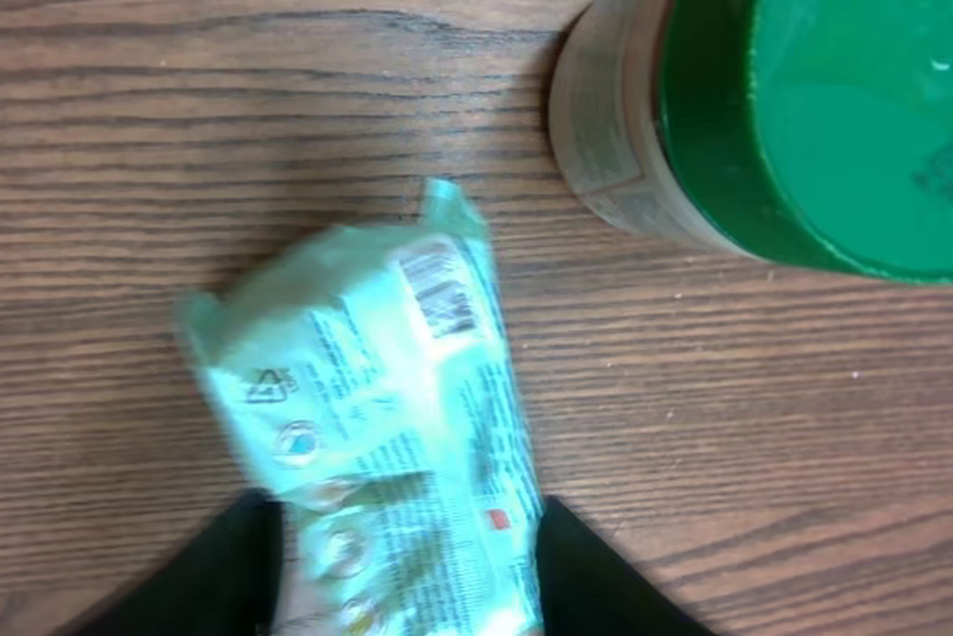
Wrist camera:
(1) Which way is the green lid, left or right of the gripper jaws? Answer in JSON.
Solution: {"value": "right"}
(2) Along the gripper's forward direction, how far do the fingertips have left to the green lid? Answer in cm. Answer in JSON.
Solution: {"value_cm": 0.8}
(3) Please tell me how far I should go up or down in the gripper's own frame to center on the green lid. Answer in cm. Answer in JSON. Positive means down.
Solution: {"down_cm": -6.5}
